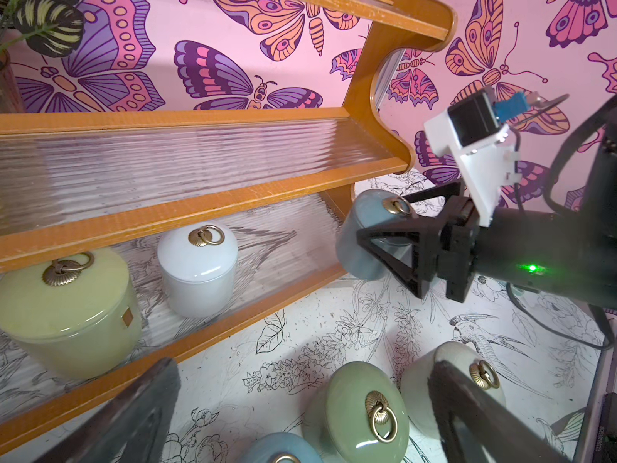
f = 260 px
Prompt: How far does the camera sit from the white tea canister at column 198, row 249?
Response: Depth: 9.6 inches.

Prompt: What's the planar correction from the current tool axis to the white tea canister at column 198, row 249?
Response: Go 4.0 inches left and 1.6 inches down.

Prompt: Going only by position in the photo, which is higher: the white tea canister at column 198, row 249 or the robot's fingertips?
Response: In the photo, the white tea canister at column 198, row 249 appears higher than the robot's fingertips.

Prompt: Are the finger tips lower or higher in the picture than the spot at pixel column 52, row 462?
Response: In the picture, the finger tips appear higher than the spot at pixel column 52, row 462.

